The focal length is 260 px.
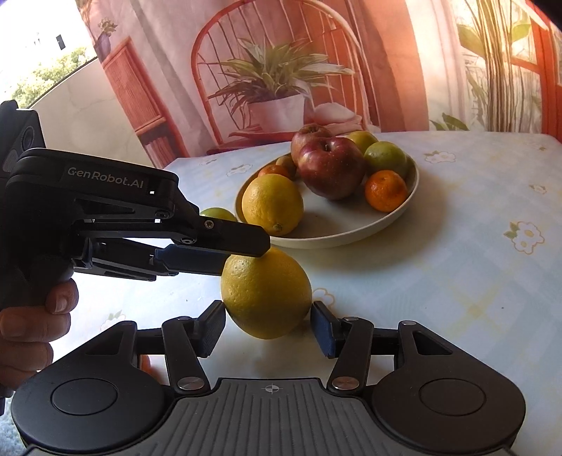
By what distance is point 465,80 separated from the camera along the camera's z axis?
31.7 cm

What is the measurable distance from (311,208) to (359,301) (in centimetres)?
12.1

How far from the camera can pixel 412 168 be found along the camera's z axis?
0.23 metres

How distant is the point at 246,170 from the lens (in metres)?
0.41

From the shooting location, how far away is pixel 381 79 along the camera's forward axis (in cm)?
40.3

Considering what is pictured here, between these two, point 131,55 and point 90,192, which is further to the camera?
point 131,55

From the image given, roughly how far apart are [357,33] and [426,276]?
457mm

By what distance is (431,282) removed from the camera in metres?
0.16

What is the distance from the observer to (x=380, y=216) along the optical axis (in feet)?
0.72

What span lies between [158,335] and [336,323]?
6.9 cm

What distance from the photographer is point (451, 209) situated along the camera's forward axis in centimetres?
20.0

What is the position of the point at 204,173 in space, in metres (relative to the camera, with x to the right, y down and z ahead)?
(-0.121, -0.134, 0.470)

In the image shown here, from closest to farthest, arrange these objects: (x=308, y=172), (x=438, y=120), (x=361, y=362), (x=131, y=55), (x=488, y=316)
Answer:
(x=361, y=362) → (x=488, y=316) → (x=308, y=172) → (x=438, y=120) → (x=131, y=55)

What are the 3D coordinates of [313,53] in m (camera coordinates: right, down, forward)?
(0.086, -0.375, 0.410)

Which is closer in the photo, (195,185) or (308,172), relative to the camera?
(308,172)

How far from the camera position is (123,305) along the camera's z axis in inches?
10.10

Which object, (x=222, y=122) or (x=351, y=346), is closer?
(x=351, y=346)

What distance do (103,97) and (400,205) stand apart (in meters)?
1.09

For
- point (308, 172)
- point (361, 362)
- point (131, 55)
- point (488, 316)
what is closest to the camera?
point (361, 362)

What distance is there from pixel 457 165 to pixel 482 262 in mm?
158

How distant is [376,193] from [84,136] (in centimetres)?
107.7

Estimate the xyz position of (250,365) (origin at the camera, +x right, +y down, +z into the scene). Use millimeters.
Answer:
(-13, 81, 164)

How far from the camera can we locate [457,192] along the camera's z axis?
0.21 metres
